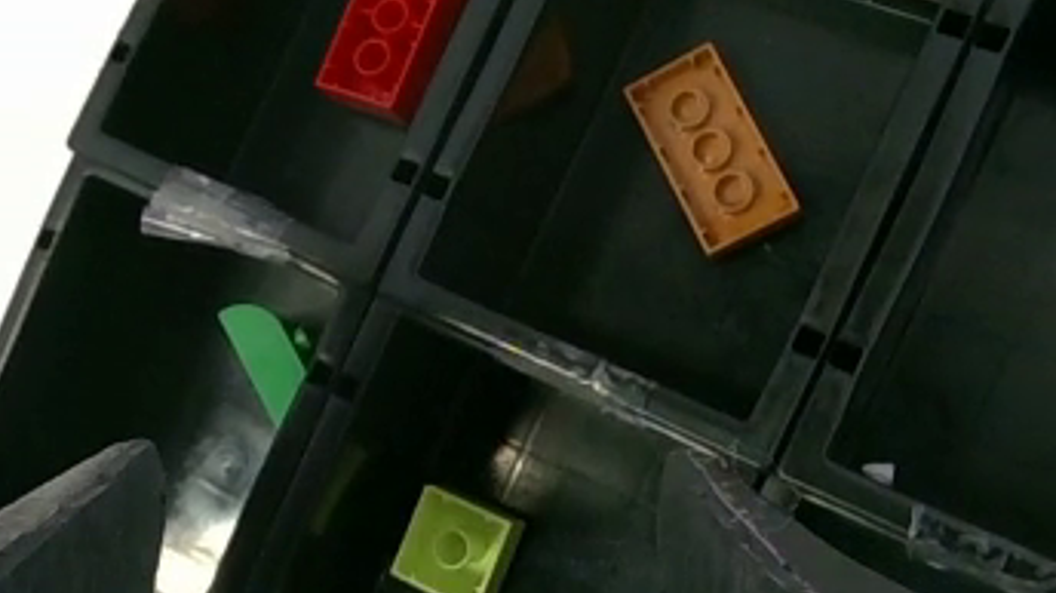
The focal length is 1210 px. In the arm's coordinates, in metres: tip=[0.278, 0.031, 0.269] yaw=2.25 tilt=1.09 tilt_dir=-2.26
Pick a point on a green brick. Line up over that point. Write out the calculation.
Green brick: at (455, 551)
Where the gripper would land: (732, 515)
Gap right in the picture ≈ -0.086 m
Gap up in the picture ≈ -0.011 m
Picture right, in the arm's axes = (cos(yaw), sin(yaw)) = (cos(2.25), sin(2.25)) = (-0.628, 0.778)
Picture up, in the arm's axes = (-sin(yaw), cos(yaw)) = (-0.778, -0.628)
Move = gap right × picture right + gap up × picture up = -0.086 × (-0.628, 0.778) + (-0.011) × (-0.778, -0.628) = (0.063, -0.060) m
New position = tip + move = (0.278, 0.031) + (0.063, -0.060) = (0.341, -0.029) m
Distance to move = √(0.063² + (-0.060)²) = 0.087 m
Already lined up (within 0.02 m)? 0.087 ≥ 0.02, so no
